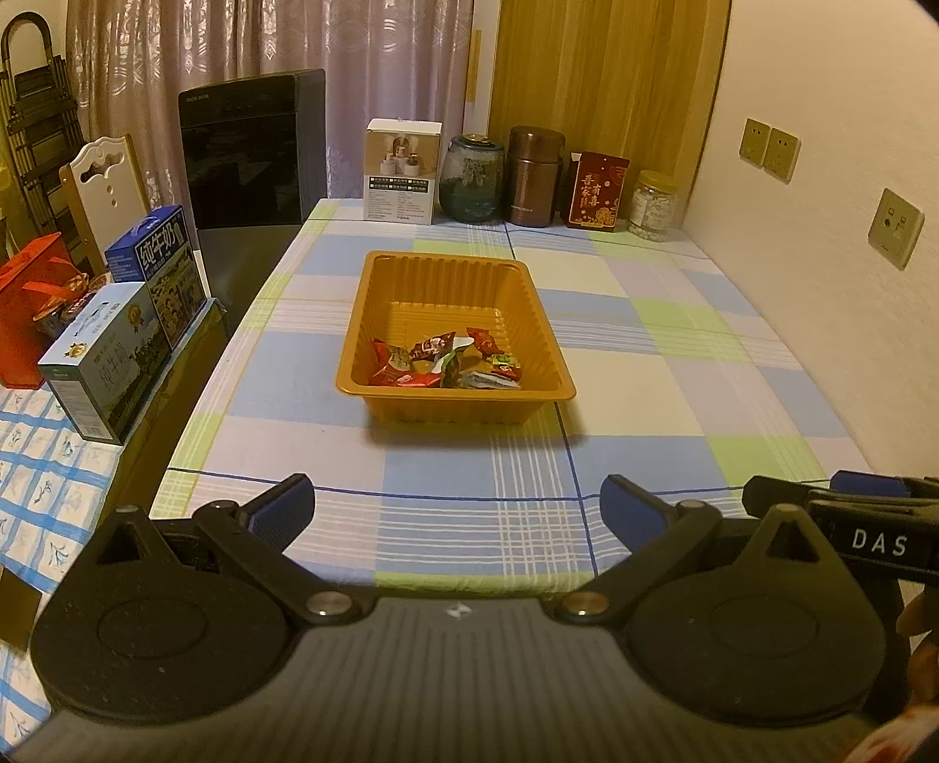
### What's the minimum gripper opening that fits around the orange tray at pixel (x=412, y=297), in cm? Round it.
22 centimeters

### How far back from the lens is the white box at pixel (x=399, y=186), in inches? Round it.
30 inches

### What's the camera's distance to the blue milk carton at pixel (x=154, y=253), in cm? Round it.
76 centimeters

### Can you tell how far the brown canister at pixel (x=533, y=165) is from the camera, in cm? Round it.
77 centimeters

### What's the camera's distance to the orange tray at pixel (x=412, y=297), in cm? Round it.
59 centimeters

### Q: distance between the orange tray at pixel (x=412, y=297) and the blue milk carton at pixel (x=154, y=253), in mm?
639 millimeters

